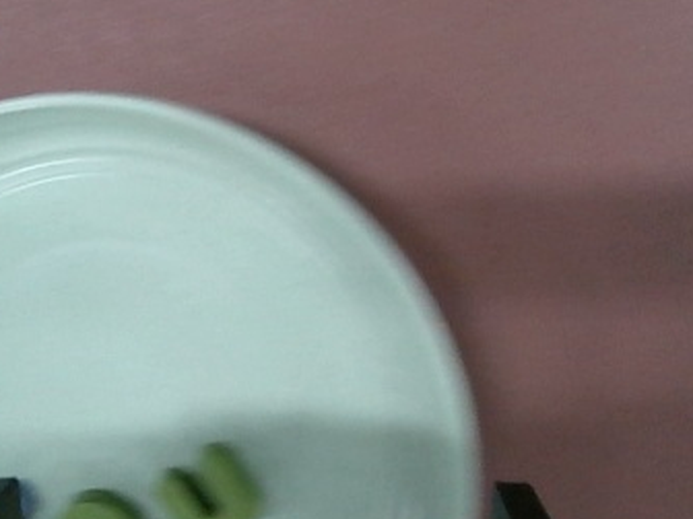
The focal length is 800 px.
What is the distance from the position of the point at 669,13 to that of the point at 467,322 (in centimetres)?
9.7

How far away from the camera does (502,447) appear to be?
0.751 ft

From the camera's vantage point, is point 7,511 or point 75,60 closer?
point 7,511

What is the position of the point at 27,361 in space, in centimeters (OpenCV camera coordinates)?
(-9.2, 2.9, 22.7)

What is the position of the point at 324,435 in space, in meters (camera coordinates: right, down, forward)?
(-0.006, 0.049, 0.226)

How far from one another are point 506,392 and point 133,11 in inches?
5.81

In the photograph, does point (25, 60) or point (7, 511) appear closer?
point (7, 511)

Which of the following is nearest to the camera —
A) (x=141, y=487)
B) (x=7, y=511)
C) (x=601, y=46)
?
(x=7, y=511)

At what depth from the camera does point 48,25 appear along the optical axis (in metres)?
0.216

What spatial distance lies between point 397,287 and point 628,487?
3.66 inches

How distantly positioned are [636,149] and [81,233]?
0.153m

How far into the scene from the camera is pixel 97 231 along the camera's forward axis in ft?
0.721

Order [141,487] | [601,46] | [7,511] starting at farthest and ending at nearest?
1. [141,487]
2. [601,46]
3. [7,511]

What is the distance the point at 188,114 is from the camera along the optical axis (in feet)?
0.627

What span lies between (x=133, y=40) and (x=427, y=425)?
13.1cm

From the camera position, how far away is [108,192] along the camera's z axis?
8.54 inches

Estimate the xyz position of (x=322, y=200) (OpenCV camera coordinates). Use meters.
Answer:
(-0.006, -0.014, 0.195)

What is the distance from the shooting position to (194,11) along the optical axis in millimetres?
213

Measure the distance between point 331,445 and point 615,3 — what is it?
0.142 meters

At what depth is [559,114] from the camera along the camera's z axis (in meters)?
0.214

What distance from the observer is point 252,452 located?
22.8 centimetres

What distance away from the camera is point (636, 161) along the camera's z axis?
215 millimetres
